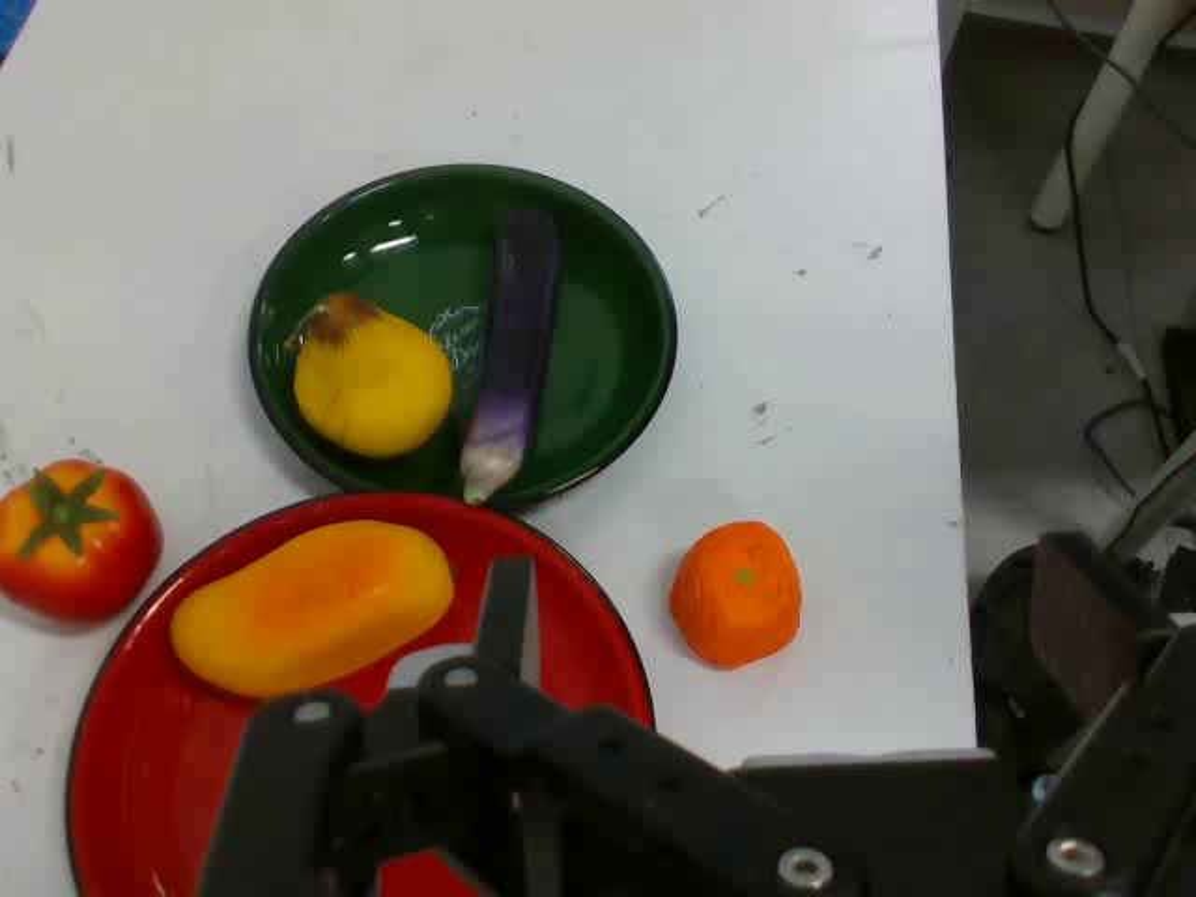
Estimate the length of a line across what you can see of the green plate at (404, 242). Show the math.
True size ≈ 22.3 cm
Edge pixels: (253, 309), (673, 355)
Size in pixels = sqrt((673 - 253)^2 + (355 - 309)^2) = 423 px
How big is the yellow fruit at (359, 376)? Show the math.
True size ≈ 7.5 cm
Edge pixels: (301, 347), (441, 419)
Size in pixels = sqrt((441 - 301)^2 + (419 - 347)^2) = 157 px
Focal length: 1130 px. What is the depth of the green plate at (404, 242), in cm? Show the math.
Depth = focal length * true size / size in pixels = 1130 * 22.3 / 423 = 59.6 cm
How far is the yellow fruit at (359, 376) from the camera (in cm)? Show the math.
Depth = focal length * true size / size in pixels = 1130 * 7.5 / 157 = 54.0 cm
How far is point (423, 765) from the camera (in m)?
0.126
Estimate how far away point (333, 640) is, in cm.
47.9
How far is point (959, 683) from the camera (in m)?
0.533
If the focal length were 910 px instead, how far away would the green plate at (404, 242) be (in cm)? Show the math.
Depth = focal length * true size / size in pixels = 910 * 22.3 / 423 = 48.0 cm
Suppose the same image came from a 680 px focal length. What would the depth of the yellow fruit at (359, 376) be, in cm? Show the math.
Depth = focal length * true size / size in pixels = 680 * 7.5 / 157 = 32.5 cm
